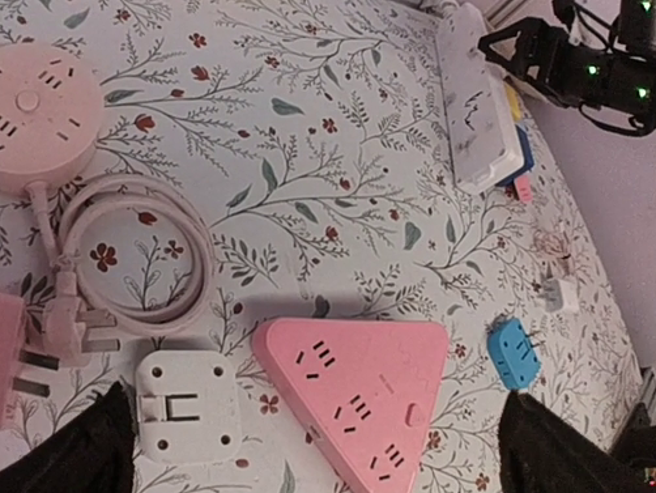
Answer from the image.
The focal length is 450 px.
[request] How far forward, along the gripper's axis, is the white plug at <186, 387> from the tips of the jaws?
[reply] 9.4 cm ahead.
[request] Which way should I jog the tool to line it up with the white plug at <186, 387>, left or right?
[reply] Left, judging by the image.
